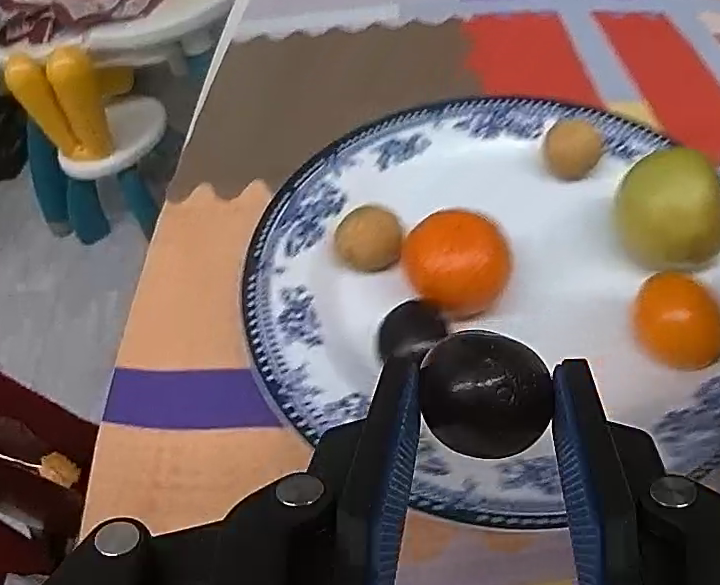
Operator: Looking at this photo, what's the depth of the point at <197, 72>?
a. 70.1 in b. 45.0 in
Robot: b.
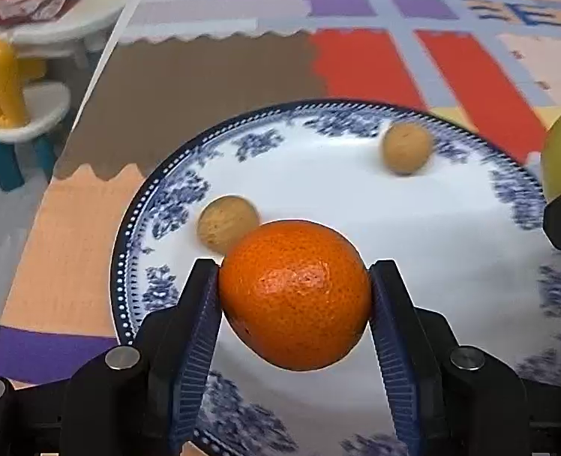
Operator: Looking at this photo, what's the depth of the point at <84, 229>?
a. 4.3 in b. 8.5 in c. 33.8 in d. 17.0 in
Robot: b.
